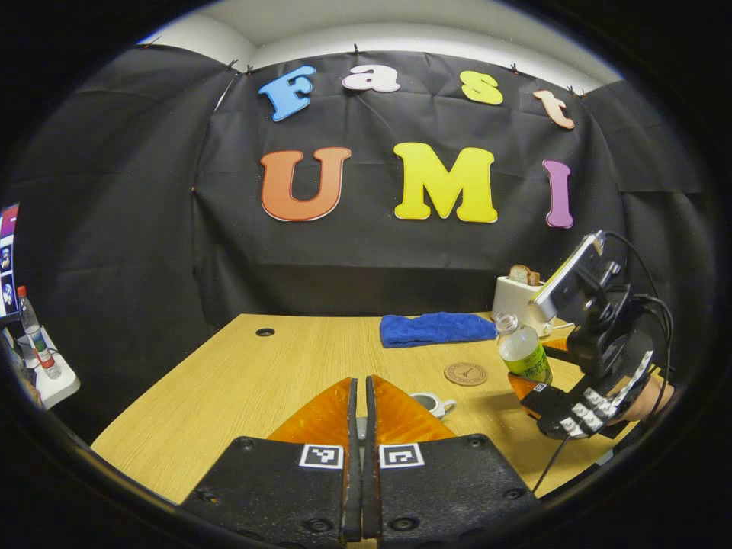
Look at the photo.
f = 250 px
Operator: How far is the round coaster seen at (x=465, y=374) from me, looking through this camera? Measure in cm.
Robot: The round coaster seen at (x=465, y=374) sits about 41.1 centimetres away.
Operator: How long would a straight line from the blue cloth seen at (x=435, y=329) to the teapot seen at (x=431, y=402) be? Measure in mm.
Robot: Just about 348 millimetres.
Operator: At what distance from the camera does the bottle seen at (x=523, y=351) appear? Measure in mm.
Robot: Maybe 221 millimetres.
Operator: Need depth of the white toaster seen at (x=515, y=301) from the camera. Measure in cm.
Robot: Roughly 58.3 centimetres.
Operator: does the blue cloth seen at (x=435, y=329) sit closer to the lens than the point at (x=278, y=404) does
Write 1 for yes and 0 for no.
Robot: 0
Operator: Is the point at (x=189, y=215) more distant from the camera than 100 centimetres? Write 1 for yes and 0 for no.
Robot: 0
